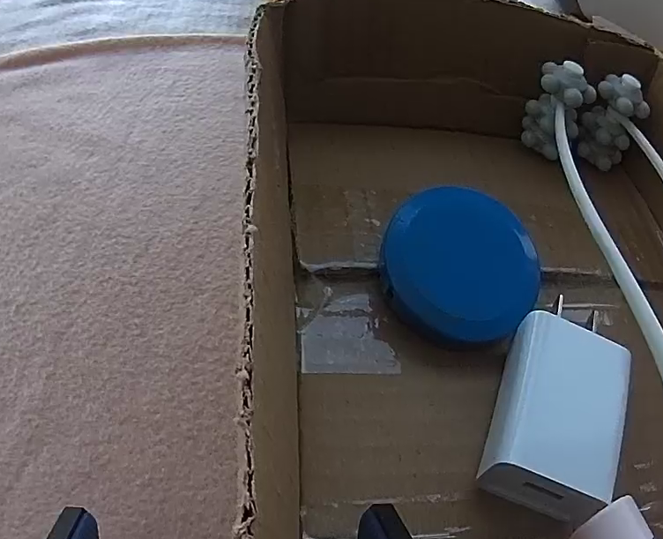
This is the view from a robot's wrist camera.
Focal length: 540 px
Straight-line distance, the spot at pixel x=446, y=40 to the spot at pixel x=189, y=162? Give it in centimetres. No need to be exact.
11 cm
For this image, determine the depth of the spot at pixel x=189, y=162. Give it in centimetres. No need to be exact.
20 cm
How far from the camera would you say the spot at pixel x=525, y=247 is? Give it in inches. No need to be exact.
6 in
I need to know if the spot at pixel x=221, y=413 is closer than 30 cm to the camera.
yes
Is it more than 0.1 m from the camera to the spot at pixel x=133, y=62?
yes
